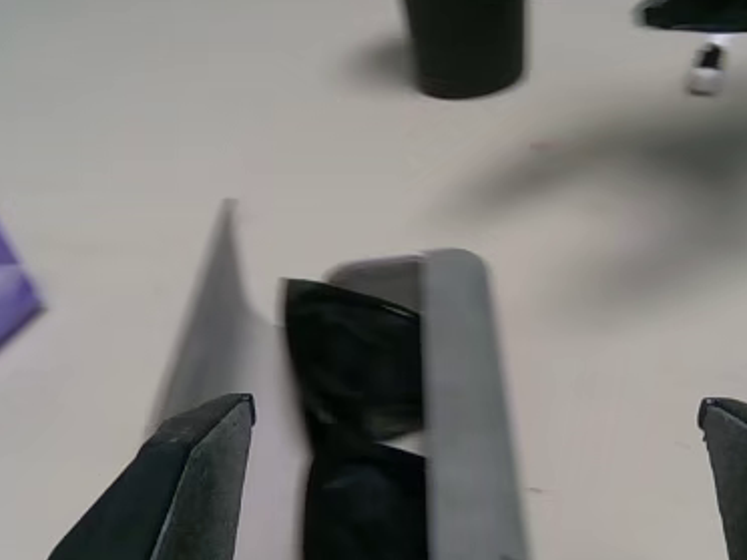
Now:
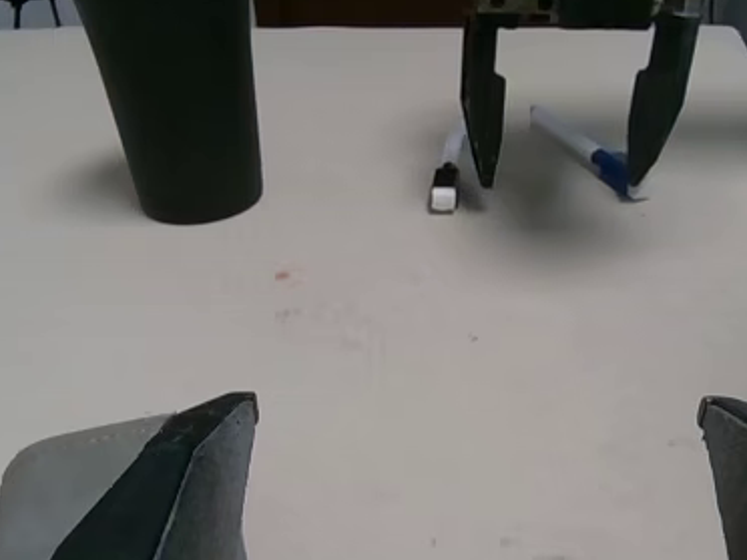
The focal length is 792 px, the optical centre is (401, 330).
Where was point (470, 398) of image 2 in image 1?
[710, 263]
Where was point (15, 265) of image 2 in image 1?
[311, 131]
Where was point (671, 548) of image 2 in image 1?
out of view
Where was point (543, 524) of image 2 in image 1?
out of view
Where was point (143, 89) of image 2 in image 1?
out of view
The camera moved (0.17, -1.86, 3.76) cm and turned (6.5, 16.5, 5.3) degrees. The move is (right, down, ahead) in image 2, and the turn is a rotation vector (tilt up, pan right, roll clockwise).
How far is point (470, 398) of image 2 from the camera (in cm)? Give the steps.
Match in image 1: (710, 263)
Lens distortion: small
With the camera's turn undone = (710, 263) rotated by (-6.5, -16.5, -5.3) degrees = (464, 339)
Parallax in y = 339 - 398 = -59 px
Pixels from centre = 339 - 330 = 9 px
Depth = (focal length · move down - pixels from centre · move ahead) / parallax = (792 · (-1.86) - 9 · 3.76) / (-59) = (-1473.12 - 33.84) / (-59) = -1506.96 / (-59) = 25.5 cm
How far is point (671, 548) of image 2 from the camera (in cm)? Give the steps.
Match in image 1: out of view, so can't triangulate
Depth by eye ≈ 19.8 cm
